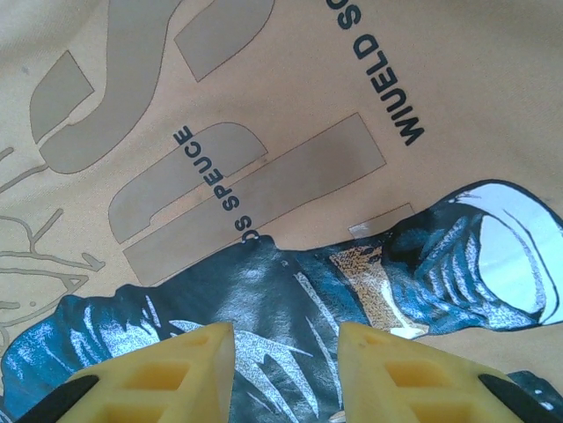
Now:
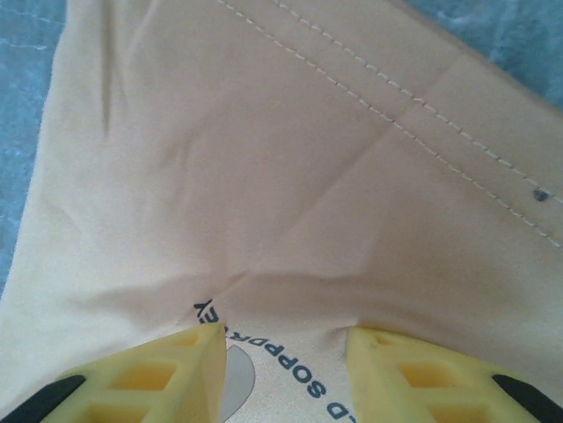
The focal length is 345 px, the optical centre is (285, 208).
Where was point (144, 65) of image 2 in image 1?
out of view
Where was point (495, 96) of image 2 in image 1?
out of view
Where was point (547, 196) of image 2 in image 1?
out of view
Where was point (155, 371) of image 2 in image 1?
on the gripper
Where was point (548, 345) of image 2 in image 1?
out of view
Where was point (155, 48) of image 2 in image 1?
out of view
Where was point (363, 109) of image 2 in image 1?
out of view
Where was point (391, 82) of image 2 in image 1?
out of view
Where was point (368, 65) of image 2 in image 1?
out of view
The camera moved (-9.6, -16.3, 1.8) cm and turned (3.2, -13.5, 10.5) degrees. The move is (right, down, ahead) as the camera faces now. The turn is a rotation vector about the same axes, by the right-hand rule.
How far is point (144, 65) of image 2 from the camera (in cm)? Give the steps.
Same point in image 1: out of view, so can't triangulate
Depth ≈ 9.5 cm
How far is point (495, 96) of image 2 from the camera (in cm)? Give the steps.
Same point in image 1: out of view, so can't triangulate
Depth ≈ 6.5 cm
